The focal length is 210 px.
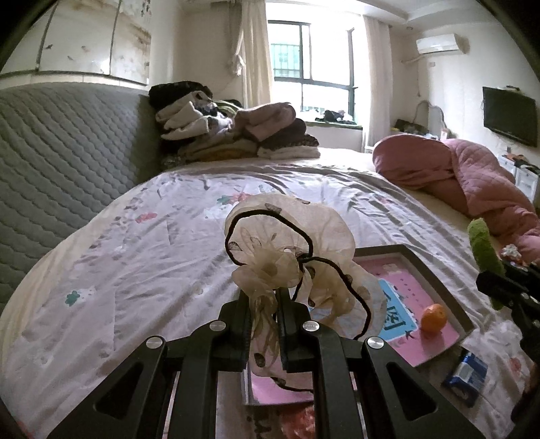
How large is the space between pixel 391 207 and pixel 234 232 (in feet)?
1.93

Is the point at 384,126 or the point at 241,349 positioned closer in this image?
the point at 241,349

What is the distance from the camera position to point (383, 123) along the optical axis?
235.5cm

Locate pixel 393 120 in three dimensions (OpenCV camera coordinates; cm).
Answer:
(194.1, -170.0, 241.8)

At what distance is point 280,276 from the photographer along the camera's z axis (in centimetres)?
9.6

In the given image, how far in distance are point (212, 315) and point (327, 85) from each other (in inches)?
147.01

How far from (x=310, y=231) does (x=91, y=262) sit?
45.0 cm

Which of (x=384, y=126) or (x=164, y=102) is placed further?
(x=384, y=126)

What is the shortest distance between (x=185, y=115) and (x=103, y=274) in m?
1.06

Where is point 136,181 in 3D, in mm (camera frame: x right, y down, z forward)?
(-646, -247, 869)

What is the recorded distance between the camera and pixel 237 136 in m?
1.18

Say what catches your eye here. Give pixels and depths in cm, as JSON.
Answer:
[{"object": "bed", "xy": [141, 243], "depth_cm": 39.6}]

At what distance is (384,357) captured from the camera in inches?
2.10

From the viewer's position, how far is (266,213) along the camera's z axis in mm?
94

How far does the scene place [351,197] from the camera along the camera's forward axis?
1.924 feet

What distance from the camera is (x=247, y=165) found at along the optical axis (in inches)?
33.82

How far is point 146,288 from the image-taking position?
11.27 inches

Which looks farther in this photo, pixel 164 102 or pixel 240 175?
pixel 164 102
